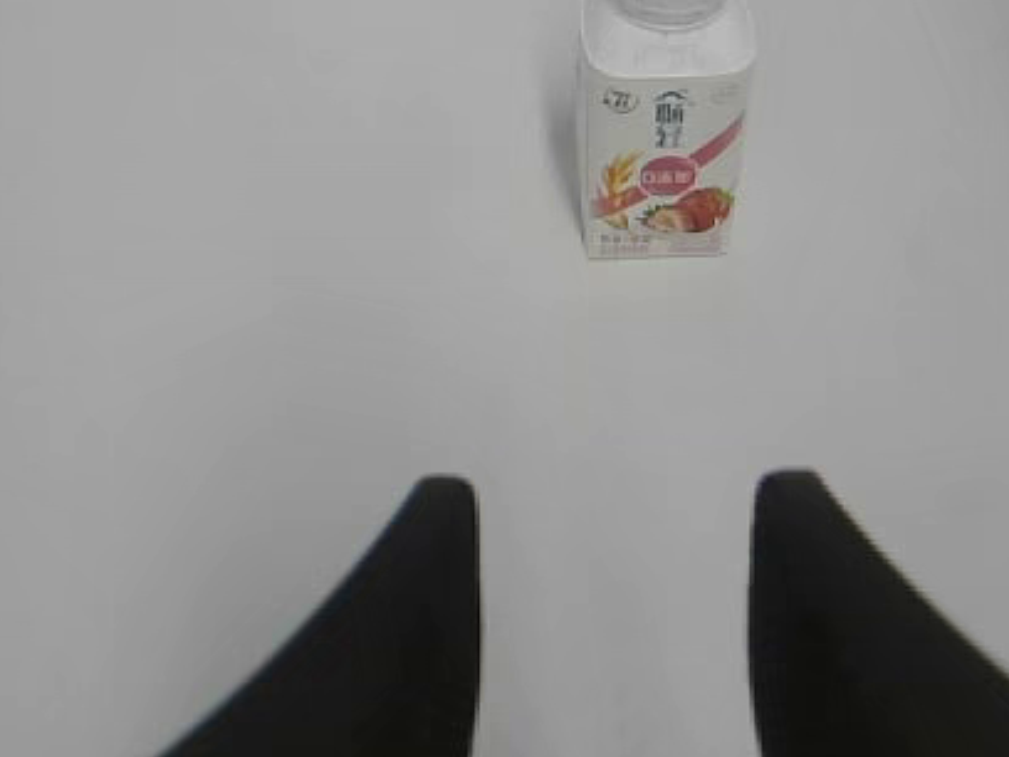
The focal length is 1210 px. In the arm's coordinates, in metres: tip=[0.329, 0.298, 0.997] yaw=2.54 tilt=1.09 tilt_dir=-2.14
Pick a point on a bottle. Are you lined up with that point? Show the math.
Bottle: at (668, 117)
Where the gripper would land if lowered vertically: below the image
Gap right in the image ≈ 0.012 m
Gap up in the image ≈ 0.225 m
Image right, in the arm's axes = (cos(yaw), sin(yaw)) = (cos(2.54), sin(2.54)) = (-0.824, 0.566)
Image up, in the arm's axes = (-sin(yaw), cos(yaw)) = (-0.566, -0.824)
Move = gap right × image right + gap up × image up = 0.012 × (-0.824, 0.566) + 0.225 × (-0.566, -0.824) = (-0.137, -0.179) m
New position = tip + move = (0.329, 0.298) + (-0.137, -0.179) = (0.192, 0.119) m
Distance to move = √((-0.137)² + (-0.179)²) = 0.225 m
Lined up (within 0.02 m)? 0.225 ≥ 0.02, so no
